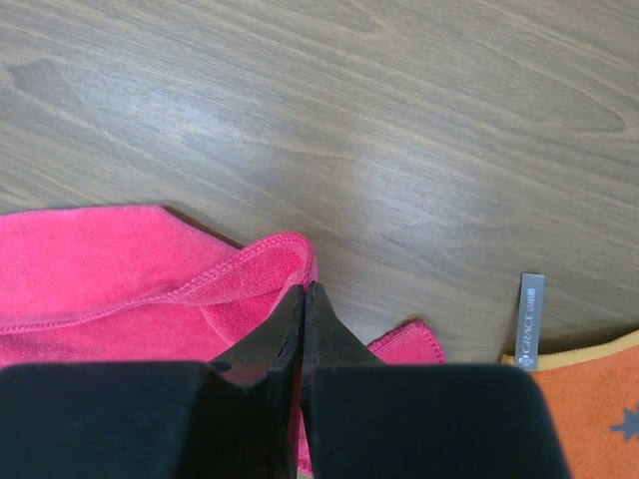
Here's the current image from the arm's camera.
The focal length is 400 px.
Relative to the camera, is point <175, 336> farther off than point <427, 33>? Write 1 for yes and 0 for no.
1
What's the camera's distance to point <404, 284>?
Approximately 0.243m.
Compute the depth of point <21, 17> in camera coordinates.
It's roughly 0.222m from the lens.
How far away from the viewer does point <380, 229> sit?
Point <380, 229> sits about 0.237m away.
For this image, determine the depth of point <292, 18>.
Roughly 0.216m from the viewpoint.
how far away is point <310, 157> from the camera in this shot
Depth: 0.230m.
How far would I have to move to get from point <175, 336> to point <404, 284> in a straight line?
roughly 0.152m
